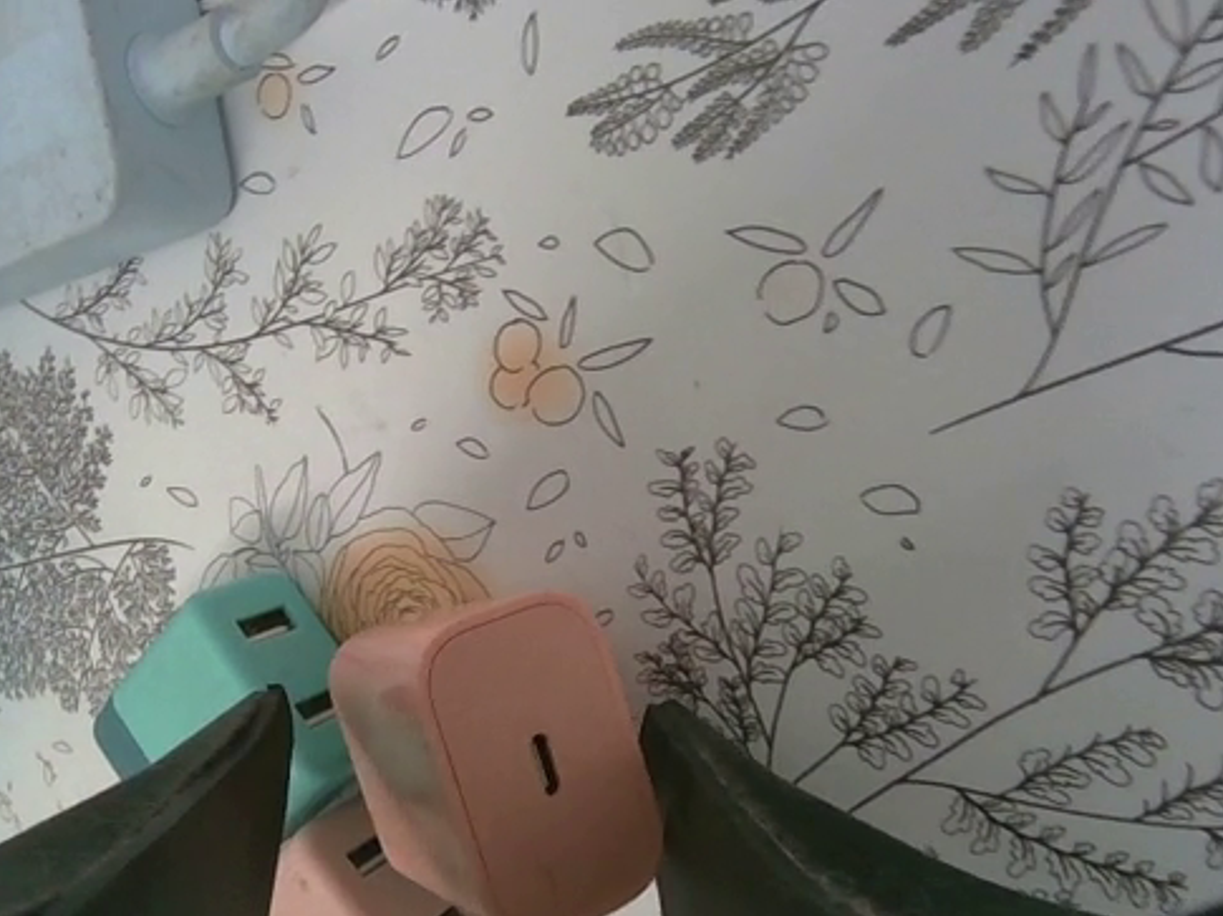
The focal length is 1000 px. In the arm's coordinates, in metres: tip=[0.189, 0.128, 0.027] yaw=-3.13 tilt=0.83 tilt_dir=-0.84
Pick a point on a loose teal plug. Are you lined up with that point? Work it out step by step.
Loose teal plug: at (208, 687)
Spot straight below the gripper: (465, 721)
Gap right in the picture ≈ -0.047 m
Gap up in the picture ≈ -0.002 m
Picture right, in the arm's axes = (cos(yaw), sin(yaw)) = (cos(-3.13), sin(-3.13)) = (-1.000, -0.012)
Picture up, in the arm's axes = (-sin(yaw), cos(yaw)) = (0.012, -1.000)
Move = gap right · picture right + gap up · picture up = -0.047 · (-1.000, -0.012) + (-0.002) · (0.012, -1.000) = (0.047, 0.003) m
Target = tip + move = (0.189, 0.128) + (0.047, 0.003) = (0.236, 0.131) m
Length of the move = √(0.047² + 0.003²) = 0.047 m
Lined up (within 0.02 m)? 0.047 ≥ 0.02, so no
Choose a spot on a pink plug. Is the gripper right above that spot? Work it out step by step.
Pink plug: at (485, 750)
Spot straight below the gripper: (465, 721)
Gap right in the picture ≈ 0.019 m
Gap up in the picture ≈ 0.009 m (measured in the arm's xy plane; from this camera angle, the point appears below the landing spot)
Picture right, in the arm's axes = (cos(yaw), sin(yaw)) = (cos(-3.13), sin(-3.13)) = (-1.000, -0.012)
Picture up, in the arm's axes = (-sin(yaw), cos(yaw)) = (0.012, -1.000)
Move = gap right · picture right + gap up · picture up = 0.019 · (-1.000, -0.012) + 0.009 · (0.012, -1.000) = (-0.019, -0.009) m
Target = tip + move = (0.189, 0.128) + (-0.019, -0.009) = (0.170, 0.119) m
Length of the move = √((-0.019)² + (-0.009)²) = 0.021 m
Lined up (within 0.02 m)? 0.021 ≥ 0.02, so no
